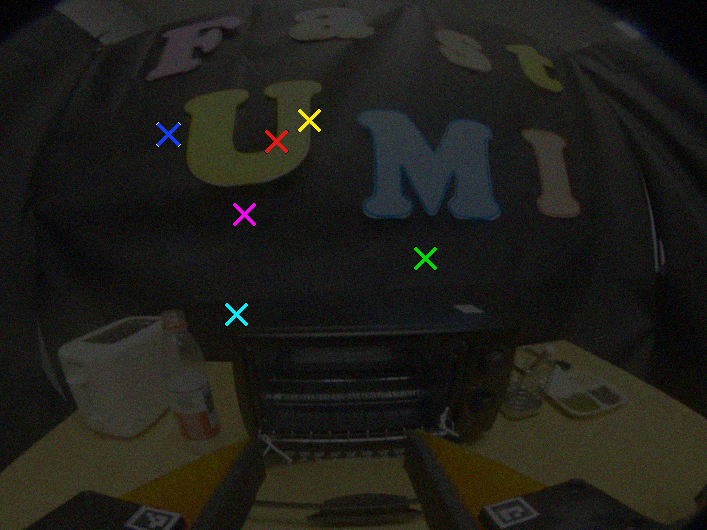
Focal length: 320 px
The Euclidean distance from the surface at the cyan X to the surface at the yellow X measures 569 millimetres.
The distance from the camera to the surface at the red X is 676 millimetres.
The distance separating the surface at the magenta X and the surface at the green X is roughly 446 millimetres.
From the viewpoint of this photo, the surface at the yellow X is 687 millimetres away.
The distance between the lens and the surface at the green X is 745 millimetres.
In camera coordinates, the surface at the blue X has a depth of 627 millimetres.
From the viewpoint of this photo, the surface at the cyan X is 692 millimetres away.
